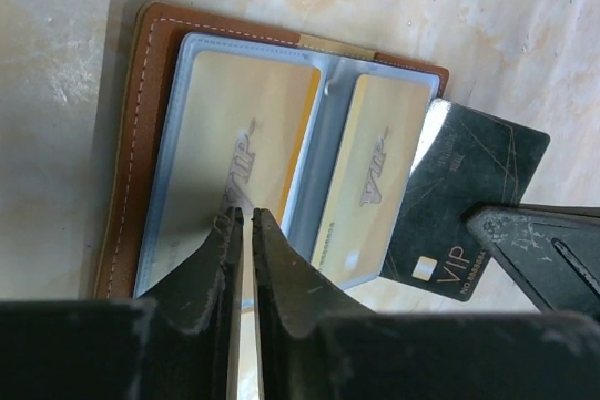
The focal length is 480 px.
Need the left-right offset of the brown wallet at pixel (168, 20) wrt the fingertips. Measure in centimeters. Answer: My estimate is 1.9 cm to the left.
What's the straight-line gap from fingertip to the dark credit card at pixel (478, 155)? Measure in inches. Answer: Around 4.6 in, I'd say.
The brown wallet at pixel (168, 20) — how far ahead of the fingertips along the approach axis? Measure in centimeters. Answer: 2.1 cm from the fingertips.
